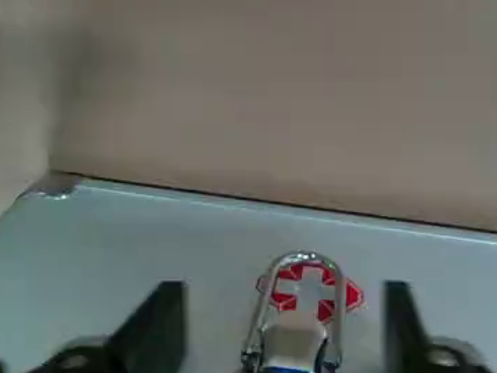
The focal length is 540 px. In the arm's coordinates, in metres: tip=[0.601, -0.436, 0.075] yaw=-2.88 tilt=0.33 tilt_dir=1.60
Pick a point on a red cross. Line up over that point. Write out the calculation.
Red cross: pixel (306, 294)
Going straight down, the gripper lands at: (286, 304)
Gap right in the image ≈ 0.004 m
Gap up in the image ≈ -0.006 m
Image right, in the arm's axes = (cos(yaw), sin(yaw)) = (cos(-2.88), sin(-2.88)) = (-0.966, -0.259)
Image up, in the arm's axes = (-sin(yaw), cos(yaw)) = (0.259, -0.966)
Move = gap right × image right + gap up × image up = 0.004 × (-0.966, -0.259) + (-0.006) × (0.259, -0.966) = (-0.005, 0.005) m
Target = tip + move = (0.601, -0.436) + (-0.005, 0.005) = (0.596, -0.431) m
Distance to move = √((-0.005)² + 0.005²) = 0.007 m
Lined up before moving (within 0.02 m)? 0.007 < 0.02, so yes
